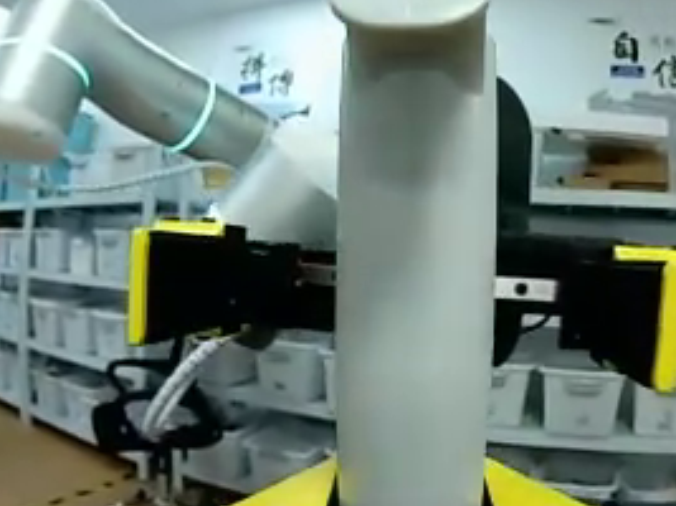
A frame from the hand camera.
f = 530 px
Q1. Can you see whether the surface at [67, 254] or the surface at [67, 59] is farther from the camera?
A1. Seen from the camera, of the surface at [67, 254] and the surface at [67, 59] the further one is the surface at [67, 254].

Q2. distance camera the surface at [335, 102]
A2. The image puts the surface at [335, 102] at a depth of 8.7ft.

Q3. The surface at [56, 239] — depth?
A3. From the lens, the surface at [56, 239] is about 9.2ft away.

Q4. I'd like to know the distance between the surface at [67, 254] and the surface at [335, 102].
A4. The distance from the surface at [67, 254] to the surface at [335, 102] is 5.7ft.

